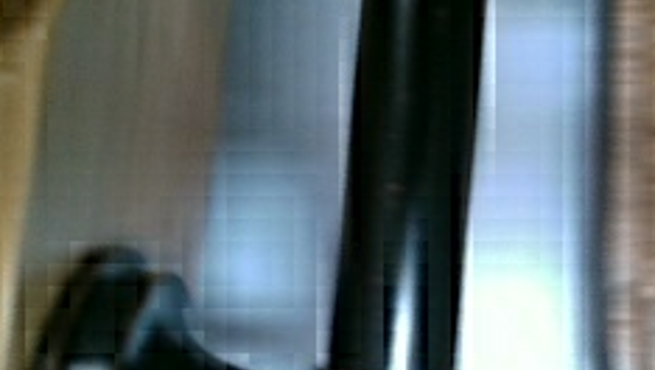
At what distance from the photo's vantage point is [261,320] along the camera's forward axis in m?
0.22

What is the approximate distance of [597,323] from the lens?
0.691 ft

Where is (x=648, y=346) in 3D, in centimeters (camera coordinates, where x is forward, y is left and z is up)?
(20.6, -7.8, -3.9)

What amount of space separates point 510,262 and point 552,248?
11 millimetres

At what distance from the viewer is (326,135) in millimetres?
223

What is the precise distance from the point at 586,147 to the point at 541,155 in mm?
11

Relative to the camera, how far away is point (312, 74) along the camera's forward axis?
0.739ft

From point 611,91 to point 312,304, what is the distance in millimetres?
94

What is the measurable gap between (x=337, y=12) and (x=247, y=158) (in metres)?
0.04

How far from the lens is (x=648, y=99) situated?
21.2cm

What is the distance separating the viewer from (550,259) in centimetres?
21.6

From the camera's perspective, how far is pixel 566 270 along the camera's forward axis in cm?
21.5

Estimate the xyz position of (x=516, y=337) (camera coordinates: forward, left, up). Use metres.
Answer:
(0.214, -0.048, -0.039)

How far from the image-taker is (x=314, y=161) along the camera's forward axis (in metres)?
0.22

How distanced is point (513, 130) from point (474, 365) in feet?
0.20

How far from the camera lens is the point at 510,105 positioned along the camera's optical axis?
0.22 m

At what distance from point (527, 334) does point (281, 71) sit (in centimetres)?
9.2

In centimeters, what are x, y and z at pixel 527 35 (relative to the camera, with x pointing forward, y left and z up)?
(22.2, -5.2, 3.9)
